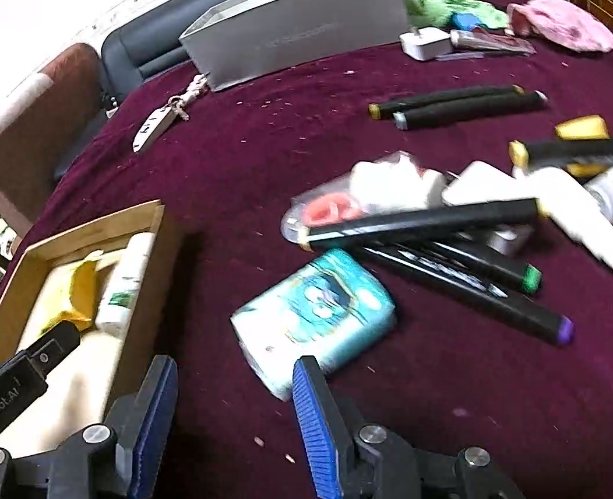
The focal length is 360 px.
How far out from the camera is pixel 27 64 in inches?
56.85

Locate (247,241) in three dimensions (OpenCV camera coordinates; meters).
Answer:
(-0.043, -0.006, 0.262)

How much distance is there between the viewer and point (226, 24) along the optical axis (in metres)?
0.376

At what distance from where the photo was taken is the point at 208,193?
31.8cm

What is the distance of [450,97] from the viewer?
0.901 feet

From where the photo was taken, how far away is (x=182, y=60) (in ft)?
4.278

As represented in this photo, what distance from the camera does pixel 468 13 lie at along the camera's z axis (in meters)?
0.370

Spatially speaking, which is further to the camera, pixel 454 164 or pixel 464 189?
pixel 454 164

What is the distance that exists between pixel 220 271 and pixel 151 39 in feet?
4.856

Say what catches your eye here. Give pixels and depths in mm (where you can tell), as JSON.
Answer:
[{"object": "pink cloth", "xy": [566, 25]}, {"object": "teal tissue pack", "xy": [315, 311], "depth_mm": 187}, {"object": "green cloth", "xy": [443, 4], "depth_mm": 393}]

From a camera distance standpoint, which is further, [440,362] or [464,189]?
[464,189]

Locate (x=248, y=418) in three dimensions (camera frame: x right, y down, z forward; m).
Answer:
(-0.029, 0.091, 0.177)

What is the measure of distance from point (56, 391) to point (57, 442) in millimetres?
46

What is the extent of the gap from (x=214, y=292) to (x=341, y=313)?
0.328 ft

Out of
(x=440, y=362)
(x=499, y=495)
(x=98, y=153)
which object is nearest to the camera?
(x=499, y=495)

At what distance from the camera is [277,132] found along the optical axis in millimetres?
342

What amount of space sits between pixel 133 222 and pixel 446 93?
0.289 metres

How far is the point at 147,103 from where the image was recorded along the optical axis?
549 mm
